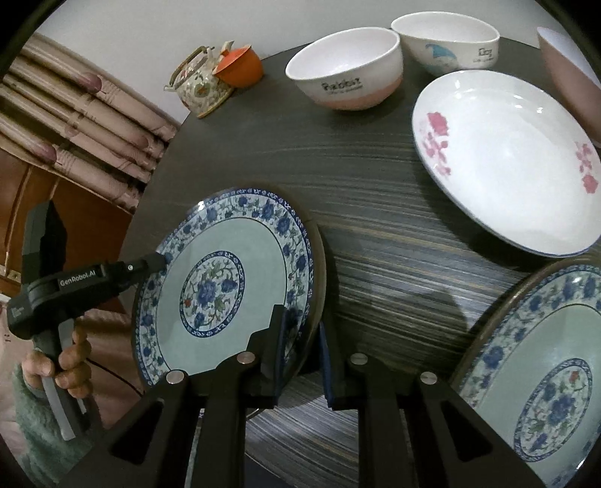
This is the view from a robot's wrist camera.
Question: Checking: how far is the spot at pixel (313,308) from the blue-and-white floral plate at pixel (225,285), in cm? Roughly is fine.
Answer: 9 centimeters.

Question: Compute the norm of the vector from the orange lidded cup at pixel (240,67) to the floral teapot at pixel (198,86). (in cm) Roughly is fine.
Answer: 10 centimeters.

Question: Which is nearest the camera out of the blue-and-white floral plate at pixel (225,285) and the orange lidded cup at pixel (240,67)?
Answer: The blue-and-white floral plate.

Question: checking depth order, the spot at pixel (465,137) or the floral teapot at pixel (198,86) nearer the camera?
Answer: The spot at pixel (465,137).

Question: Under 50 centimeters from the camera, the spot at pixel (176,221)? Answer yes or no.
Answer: Yes.

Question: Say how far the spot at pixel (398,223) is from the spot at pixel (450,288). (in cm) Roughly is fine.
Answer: 5 centimeters.

